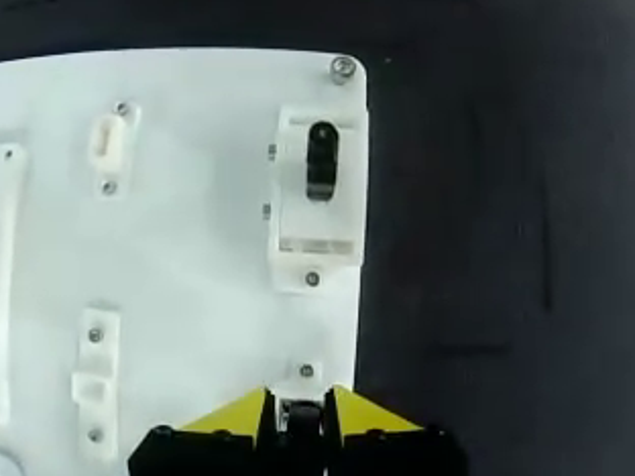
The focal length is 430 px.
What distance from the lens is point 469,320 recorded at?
0.161 meters

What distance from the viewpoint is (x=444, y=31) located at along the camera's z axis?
6.91 inches

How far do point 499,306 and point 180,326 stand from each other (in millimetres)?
124

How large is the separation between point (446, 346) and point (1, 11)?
28.0 centimetres

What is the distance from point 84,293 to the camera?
144mm

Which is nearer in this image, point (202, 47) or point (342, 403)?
point (342, 403)

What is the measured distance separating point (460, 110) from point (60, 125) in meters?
0.169

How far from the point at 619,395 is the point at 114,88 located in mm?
268

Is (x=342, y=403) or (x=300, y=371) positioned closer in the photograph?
(x=342, y=403)

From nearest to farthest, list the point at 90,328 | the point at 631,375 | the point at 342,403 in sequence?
the point at 342,403 → the point at 90,328 → the point at 631,375

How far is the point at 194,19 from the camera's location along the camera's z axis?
169mm

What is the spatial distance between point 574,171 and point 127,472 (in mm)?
230

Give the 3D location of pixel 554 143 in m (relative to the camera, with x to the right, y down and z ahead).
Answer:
(0.108, -0.043, 0.173)

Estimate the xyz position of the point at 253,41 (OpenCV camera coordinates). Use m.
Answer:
(-0.027, -0.084, 0.169)

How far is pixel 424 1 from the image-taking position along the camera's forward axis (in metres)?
0.177

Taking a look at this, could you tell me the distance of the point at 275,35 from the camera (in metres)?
0.170

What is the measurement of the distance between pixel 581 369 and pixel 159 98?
0.214 m

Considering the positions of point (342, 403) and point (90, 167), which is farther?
point (90, 167)

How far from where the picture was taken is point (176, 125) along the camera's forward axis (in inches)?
6.06

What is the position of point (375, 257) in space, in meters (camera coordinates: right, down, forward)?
(0.022, 0.007, 0.161)

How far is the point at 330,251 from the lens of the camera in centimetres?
13.1

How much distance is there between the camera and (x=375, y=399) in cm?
15.5

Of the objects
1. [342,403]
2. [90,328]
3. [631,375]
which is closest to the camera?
[342,403]
